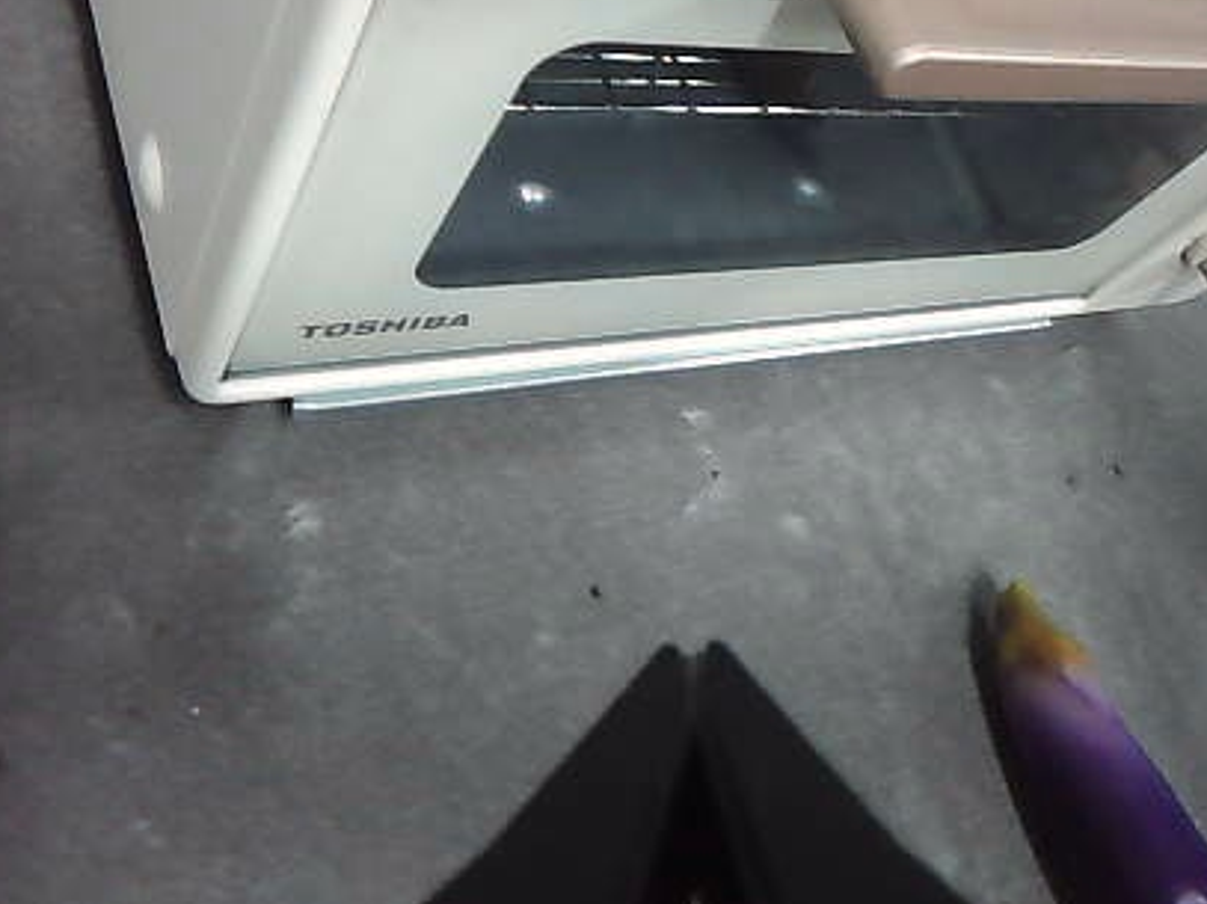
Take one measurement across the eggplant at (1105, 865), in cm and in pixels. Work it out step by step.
True size: about 4.5 cm
Edges: (1055, 901), (1183, 810)
Size in pixels = sqrt((1183 - 1055)^2 + (901 - 810)^2) = 157 px
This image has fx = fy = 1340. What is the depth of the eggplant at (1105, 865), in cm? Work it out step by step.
Distance from the camera = focal length * true size / size in pixels = 1340 * 4.5 / 157 = 38.4 cm
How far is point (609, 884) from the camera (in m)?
0.08
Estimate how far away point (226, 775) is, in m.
0.30
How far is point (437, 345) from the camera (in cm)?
33.1
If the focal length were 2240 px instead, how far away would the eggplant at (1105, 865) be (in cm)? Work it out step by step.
Distance from the camera = focal length * true size / size in pixels = 2240 * 4.5 / 157 = 64.2 cm
